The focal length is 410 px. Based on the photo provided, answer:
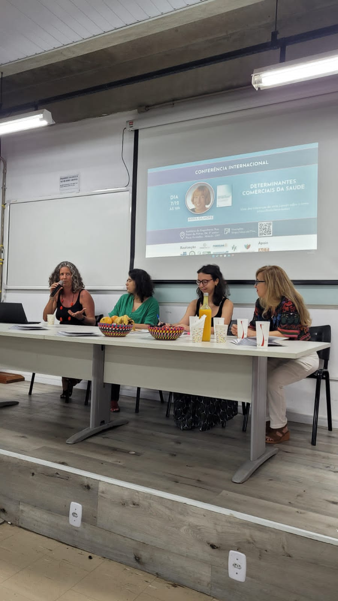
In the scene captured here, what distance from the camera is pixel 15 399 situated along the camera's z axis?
3373 mm

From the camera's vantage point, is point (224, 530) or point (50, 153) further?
point (50, 153)

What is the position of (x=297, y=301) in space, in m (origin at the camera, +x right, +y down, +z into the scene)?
(0.73, 0.00, 2.36)

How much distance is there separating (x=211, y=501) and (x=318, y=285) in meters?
1.93

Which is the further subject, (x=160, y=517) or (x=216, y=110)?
(x=216, y=110)

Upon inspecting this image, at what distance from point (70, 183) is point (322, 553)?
378 cm

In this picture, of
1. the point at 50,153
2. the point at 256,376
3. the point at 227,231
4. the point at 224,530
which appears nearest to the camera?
the point at 224,530

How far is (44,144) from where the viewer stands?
14.2 ft

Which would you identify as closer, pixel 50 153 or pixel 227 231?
pixel 227 231

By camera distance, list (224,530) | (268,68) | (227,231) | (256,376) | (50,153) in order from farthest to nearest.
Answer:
(50,153) > (227,231) > (268,68) > (256,376) > (224,530)

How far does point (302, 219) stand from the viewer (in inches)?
121

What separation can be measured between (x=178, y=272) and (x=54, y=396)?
4.97ft

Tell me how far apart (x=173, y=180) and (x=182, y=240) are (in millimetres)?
541

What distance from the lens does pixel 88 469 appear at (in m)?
1.87

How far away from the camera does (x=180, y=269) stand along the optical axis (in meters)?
3.58

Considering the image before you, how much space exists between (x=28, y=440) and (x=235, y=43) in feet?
10.3

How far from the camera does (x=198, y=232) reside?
3521mm

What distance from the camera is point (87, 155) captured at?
4066 millimetres

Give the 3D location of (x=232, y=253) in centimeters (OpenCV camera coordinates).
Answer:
(52, -38, 336)

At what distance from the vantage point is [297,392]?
9.96 feet

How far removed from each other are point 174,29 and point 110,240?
69.9 inches

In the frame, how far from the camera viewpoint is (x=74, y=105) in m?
3.86

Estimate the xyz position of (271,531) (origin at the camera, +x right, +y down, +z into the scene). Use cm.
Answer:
(34, 76, 136)
